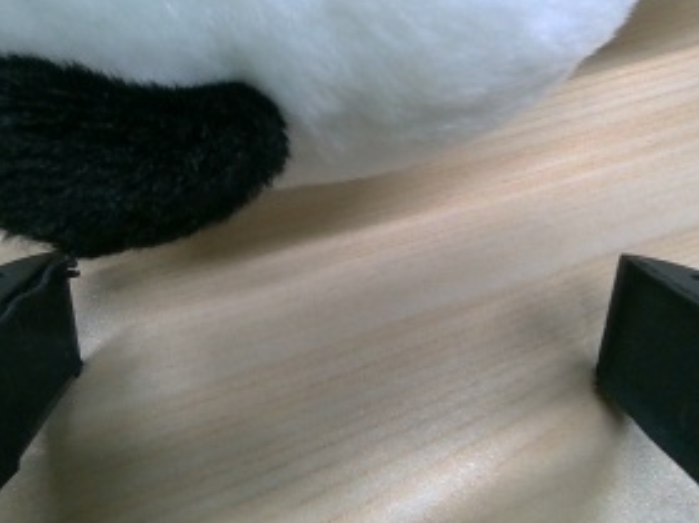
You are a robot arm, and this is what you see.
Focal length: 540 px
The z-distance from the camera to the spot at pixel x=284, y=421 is 93 millimeters.
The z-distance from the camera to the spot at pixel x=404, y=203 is 115 millimeters.
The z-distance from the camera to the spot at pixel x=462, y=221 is 115 millimeters.
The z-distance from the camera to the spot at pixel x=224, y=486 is 87 millimeters.
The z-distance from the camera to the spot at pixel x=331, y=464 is 91 millimeters.
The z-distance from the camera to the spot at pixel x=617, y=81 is 137 millimeters.
